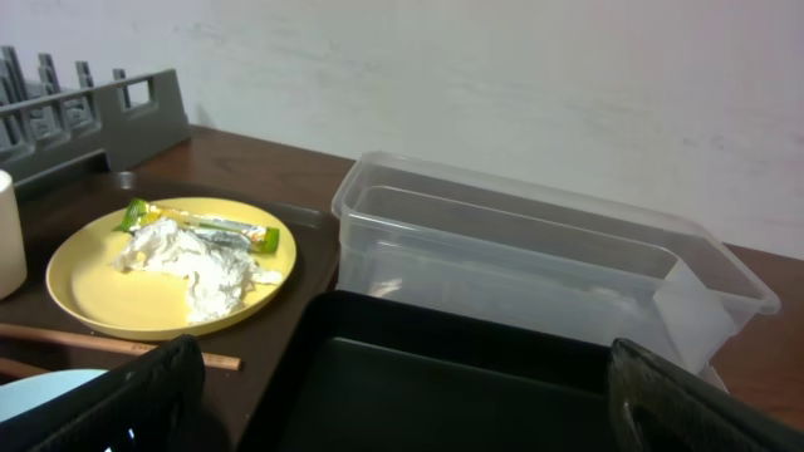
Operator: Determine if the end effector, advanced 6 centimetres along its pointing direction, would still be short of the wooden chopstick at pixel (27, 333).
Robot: yep
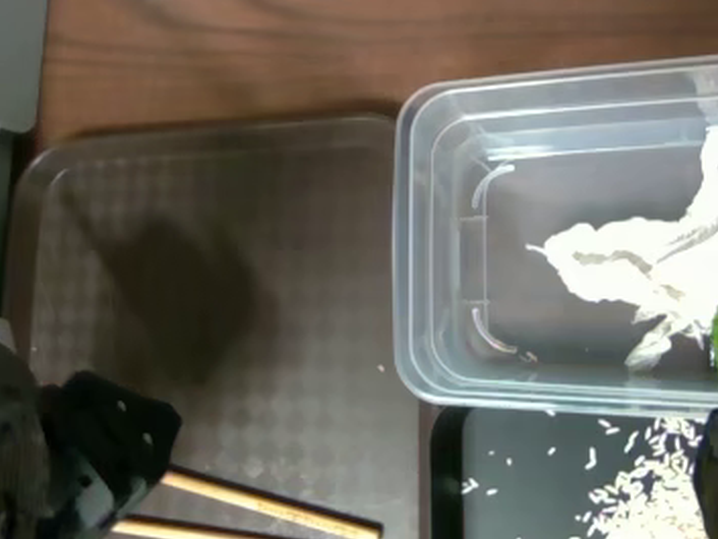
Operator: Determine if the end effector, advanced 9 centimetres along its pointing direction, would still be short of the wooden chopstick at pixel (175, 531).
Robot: yep
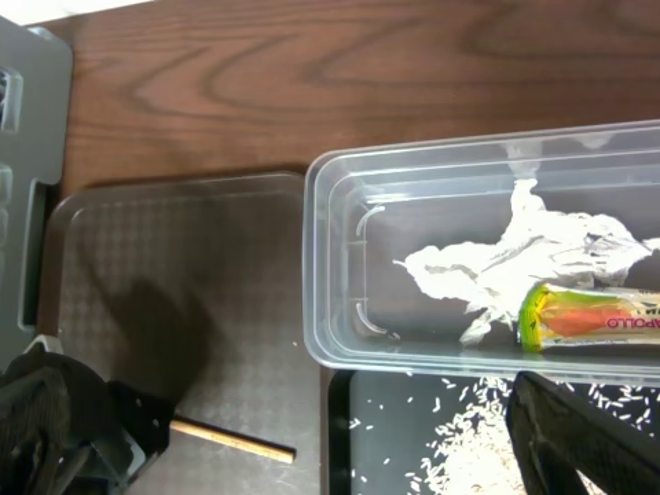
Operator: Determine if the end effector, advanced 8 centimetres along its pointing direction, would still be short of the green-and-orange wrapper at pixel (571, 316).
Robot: yep
